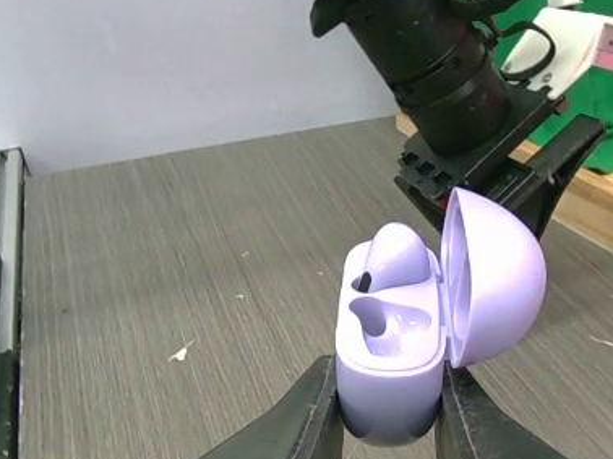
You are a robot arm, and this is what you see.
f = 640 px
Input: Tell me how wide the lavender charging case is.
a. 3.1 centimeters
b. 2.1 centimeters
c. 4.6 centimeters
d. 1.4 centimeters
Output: c.
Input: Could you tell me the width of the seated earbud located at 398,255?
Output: 1.3 centimeters
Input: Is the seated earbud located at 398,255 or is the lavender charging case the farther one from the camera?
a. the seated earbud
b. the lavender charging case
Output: a.
